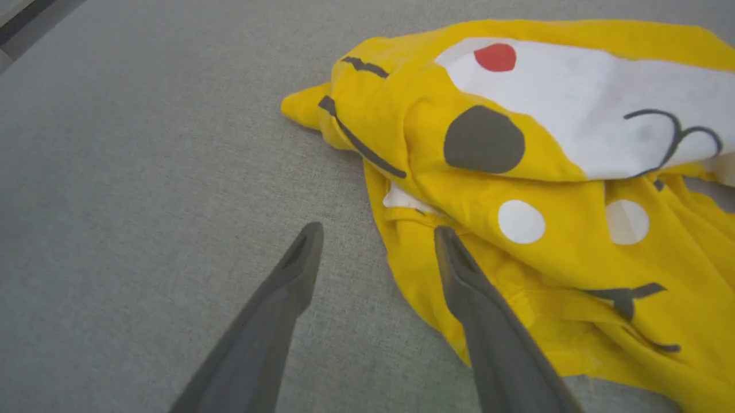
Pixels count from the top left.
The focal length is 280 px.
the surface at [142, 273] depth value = 15.5 centimetres
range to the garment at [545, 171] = 11.2 centimetres
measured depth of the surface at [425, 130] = 11.5 centimetres
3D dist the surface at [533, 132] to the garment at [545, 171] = 1.7 centimetres
